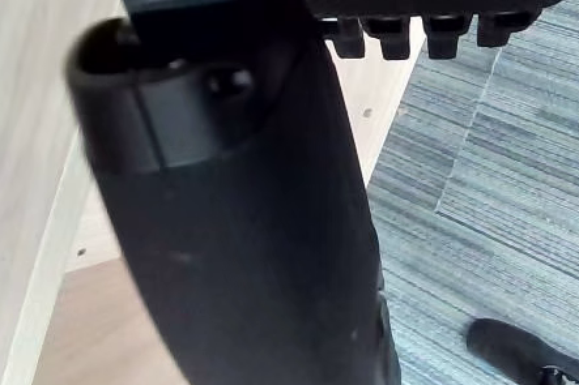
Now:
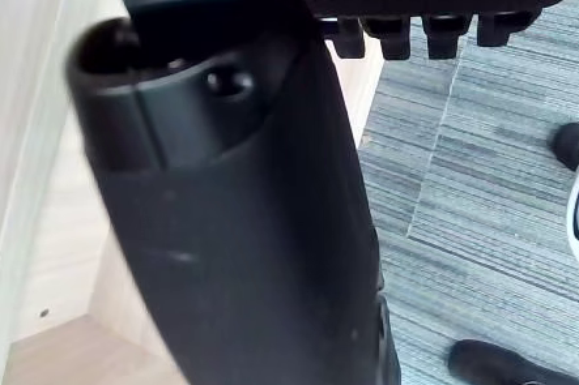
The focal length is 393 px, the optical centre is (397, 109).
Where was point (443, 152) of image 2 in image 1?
[479, 130]
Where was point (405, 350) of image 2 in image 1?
[425, 322]
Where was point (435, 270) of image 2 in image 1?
[461, 247]
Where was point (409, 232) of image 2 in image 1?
[438, 208]
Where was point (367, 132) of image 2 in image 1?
[404, 105]
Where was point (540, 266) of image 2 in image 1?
[570, 253]
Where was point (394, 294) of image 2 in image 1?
[417, 266]
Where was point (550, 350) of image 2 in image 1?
[573, 337]
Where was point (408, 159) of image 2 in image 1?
[442, 135]
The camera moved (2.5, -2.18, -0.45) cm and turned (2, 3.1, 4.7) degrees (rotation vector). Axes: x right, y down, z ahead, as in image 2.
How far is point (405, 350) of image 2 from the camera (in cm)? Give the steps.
Match in image 1: (425, 322)
Lens distortion: small
Corrected for the turn = (425, 322) rotated by (-2, -3.1, -4.7) degrees = (422, 337)
Parallax in x = 422 − 405 = 17 px
Pixels from centre = 422 − 397 = 25 px
Depth = (focal length × move right − pixels from centre × move ahead) / parallax = (393 × 2.5 − 25 × (-0.45)) / 17 = (982.5 − (-11.25)) / 17 = 993.75 / 17 = 58.5 cm
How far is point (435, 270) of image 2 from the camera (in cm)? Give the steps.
Match in image 1: (461, 247)
Lens distortion: small
Corrected for the turn = (461, 247) rotated by (-2, -3.1, -4.7) degrees = (452, 257)
Parallax in x = 452 − 435 = 17 px
Pixels from centre = 452 − 397 = 55 px
Depth = (focal length × move right − pixels from centre × move ahead) / parallax = (393 × 2.5 − 55 × (-0.45)) / 17 = (982.5 − (-24.75)) / 17 = 1007.25 / 17 = 59.2 cm
